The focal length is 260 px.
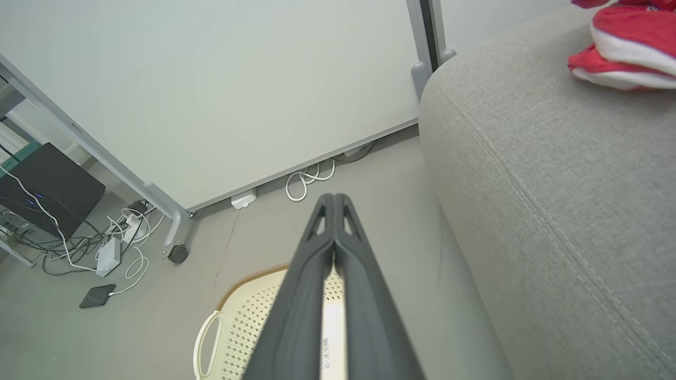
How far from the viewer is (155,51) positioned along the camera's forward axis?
2.035 feet

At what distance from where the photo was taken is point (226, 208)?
1.022m

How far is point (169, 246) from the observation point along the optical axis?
2.894 ft

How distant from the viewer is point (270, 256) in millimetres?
757

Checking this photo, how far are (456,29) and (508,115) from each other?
50.9 cm

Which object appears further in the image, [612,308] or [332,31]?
[332,31]

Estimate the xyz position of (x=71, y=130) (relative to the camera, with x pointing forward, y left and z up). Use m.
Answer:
(0.734, 0.792, 0.167)

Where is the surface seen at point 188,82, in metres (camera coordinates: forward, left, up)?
(0.675, 0.393, 0.278)

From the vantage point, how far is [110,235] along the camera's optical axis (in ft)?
4.062

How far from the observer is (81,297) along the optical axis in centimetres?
100.4

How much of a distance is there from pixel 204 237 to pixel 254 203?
223mm

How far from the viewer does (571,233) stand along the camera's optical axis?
17.5 centimetres

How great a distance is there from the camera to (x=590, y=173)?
18.4cm

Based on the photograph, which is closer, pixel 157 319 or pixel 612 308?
pixel 612 308

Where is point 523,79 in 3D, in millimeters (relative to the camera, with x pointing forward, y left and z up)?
(277, -207, 118)

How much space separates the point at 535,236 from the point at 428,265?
1.267 ft

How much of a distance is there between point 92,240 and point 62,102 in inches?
38.14

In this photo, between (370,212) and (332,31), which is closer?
(332,31)

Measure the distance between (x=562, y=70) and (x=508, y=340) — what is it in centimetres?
28.4

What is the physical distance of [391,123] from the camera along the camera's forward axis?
0.802 m

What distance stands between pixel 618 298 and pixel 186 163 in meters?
0.980

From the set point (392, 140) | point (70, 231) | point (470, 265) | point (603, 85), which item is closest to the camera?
point (603, 85)

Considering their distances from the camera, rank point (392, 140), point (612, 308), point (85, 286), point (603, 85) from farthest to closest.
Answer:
1. point (85, 286)
2. point (392, 140)
3. point (603, 85)
4. point (612, 308)
